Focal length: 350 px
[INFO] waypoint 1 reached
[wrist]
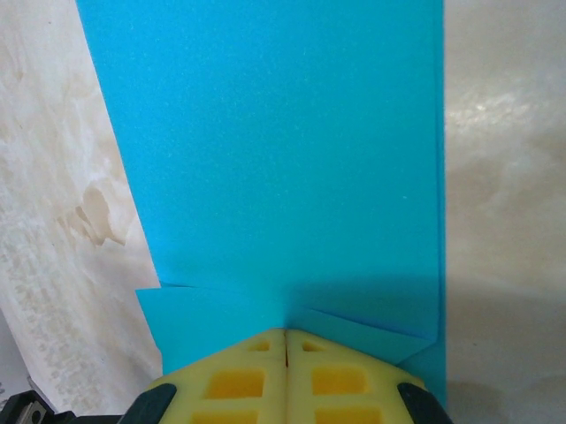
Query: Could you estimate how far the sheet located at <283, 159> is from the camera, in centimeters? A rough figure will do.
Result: 7 cm
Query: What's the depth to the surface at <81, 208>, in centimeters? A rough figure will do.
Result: 16 cm
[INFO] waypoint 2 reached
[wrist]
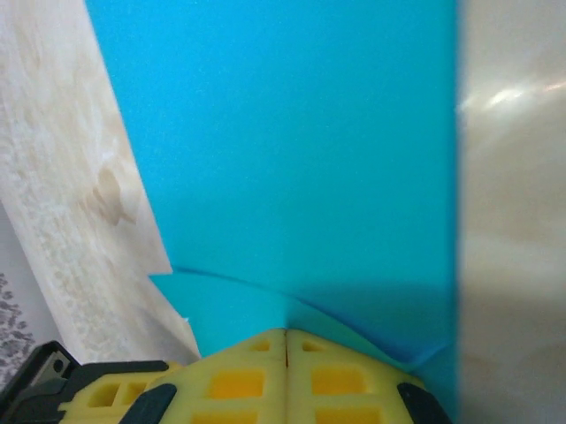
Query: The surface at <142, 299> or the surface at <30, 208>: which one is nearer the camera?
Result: the surface at <142, 299>
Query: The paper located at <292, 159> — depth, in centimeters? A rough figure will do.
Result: 7 cm
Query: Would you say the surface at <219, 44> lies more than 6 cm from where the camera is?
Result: yes
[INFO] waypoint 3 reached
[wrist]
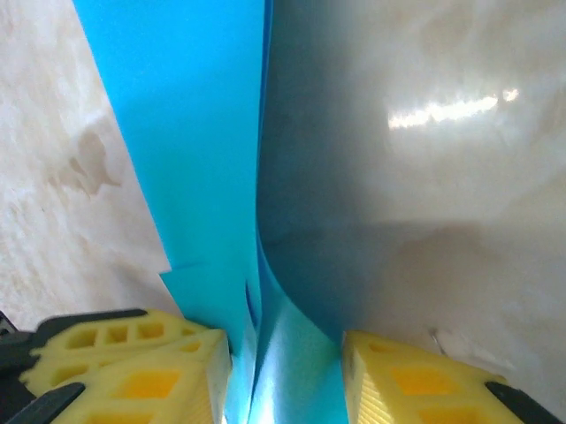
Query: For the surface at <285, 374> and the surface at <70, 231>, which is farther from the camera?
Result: the surface at <70, 231>
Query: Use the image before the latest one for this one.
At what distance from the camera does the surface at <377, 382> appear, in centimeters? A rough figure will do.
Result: 6 cm
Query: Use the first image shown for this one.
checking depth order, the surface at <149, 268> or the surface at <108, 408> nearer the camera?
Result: the surface at <149, 268>
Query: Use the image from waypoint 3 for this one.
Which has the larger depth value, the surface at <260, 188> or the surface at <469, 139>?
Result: the surface at <260, 188>
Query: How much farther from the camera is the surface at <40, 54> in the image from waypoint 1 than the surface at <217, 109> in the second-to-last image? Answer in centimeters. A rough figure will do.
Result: 6 cm
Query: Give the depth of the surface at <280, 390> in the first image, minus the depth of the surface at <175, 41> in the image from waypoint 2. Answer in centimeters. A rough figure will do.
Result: -2 cm
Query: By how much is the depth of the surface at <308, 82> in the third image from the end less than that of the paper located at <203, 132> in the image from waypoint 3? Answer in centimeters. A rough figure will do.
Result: 4 cm
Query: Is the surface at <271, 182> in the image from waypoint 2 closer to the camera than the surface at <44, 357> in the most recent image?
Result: yes
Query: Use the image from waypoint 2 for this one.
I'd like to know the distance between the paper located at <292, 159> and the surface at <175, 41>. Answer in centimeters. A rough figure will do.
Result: 4 cm
